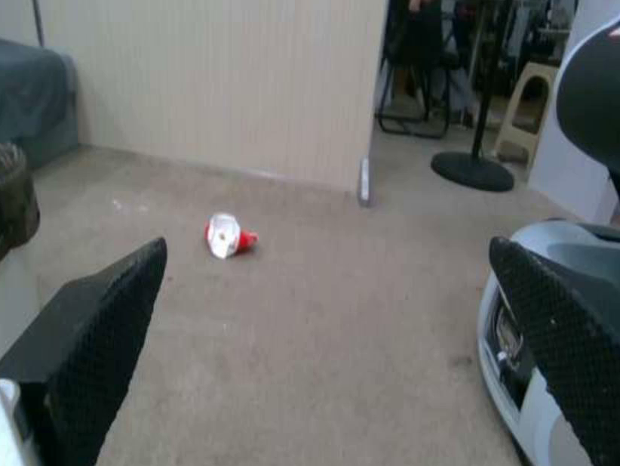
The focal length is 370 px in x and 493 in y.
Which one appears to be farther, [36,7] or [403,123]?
[403,123]

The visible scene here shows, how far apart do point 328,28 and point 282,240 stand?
0.645 m

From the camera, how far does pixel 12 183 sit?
593mm

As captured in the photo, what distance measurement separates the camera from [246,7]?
1396 millimetres

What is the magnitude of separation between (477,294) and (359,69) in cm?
75.6

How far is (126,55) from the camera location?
1507 mm

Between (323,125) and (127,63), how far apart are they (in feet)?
2.761

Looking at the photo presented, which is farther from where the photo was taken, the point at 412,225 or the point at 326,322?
the point at 412,225

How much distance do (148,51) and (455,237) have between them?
1323 mm

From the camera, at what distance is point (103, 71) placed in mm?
1538

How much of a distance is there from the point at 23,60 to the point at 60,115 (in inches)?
7.98

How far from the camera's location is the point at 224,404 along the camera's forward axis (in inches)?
25.78

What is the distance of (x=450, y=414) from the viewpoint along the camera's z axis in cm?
69.9

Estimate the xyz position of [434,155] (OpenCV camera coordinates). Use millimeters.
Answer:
(692, -321, 2100)

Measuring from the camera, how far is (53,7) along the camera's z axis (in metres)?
1.473

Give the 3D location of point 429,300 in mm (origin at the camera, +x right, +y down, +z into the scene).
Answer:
(324, 139, 1012)

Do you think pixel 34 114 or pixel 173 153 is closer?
pixel 34 114

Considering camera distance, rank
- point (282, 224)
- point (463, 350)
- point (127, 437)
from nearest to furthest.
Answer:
point (127, 437), point (463, 350), point (282, 224)

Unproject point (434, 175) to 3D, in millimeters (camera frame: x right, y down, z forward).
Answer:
(642, -221, 1947)

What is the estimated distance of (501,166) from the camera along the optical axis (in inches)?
82.20

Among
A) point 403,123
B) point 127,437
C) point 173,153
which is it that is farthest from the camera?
point 403,123

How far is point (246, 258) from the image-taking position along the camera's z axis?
3.483ft

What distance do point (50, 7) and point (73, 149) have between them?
16.84 inches
